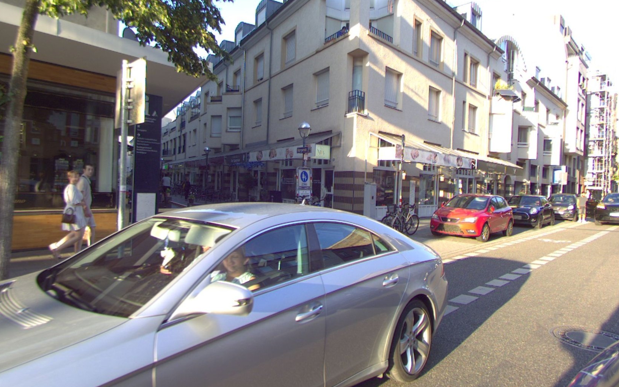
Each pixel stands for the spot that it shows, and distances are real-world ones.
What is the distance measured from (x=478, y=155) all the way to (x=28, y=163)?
2410cm

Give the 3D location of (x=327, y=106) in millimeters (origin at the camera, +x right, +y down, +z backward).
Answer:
(771, -3691, -16551)

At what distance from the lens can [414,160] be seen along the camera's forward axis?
1704 cm

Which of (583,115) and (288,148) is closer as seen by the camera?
(288,148)

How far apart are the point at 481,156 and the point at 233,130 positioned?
16.5 m

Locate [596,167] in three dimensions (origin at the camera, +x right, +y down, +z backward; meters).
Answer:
(36.89, -3.24, -50.43)

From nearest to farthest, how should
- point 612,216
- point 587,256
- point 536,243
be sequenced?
1. point 587,256
2. point 536,243
3. point 612,216

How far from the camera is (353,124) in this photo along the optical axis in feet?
49.0

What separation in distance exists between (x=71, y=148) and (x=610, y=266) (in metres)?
18.4

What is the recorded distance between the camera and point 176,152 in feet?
147

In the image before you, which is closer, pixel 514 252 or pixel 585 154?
pixel 514 252

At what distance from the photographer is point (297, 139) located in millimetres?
18988

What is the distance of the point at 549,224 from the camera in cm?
1797

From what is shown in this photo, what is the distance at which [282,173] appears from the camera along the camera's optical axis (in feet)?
68.6

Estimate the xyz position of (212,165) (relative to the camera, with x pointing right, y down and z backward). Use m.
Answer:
(-8.19, -2.26, -31.07)

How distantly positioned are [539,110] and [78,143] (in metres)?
31.5

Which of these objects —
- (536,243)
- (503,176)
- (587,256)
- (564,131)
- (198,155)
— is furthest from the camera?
(564,131)

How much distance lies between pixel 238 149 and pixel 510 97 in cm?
1817

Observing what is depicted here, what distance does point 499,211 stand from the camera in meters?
12.7

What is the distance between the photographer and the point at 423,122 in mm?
18635

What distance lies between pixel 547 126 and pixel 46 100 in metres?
39.5

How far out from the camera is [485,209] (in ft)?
39.8
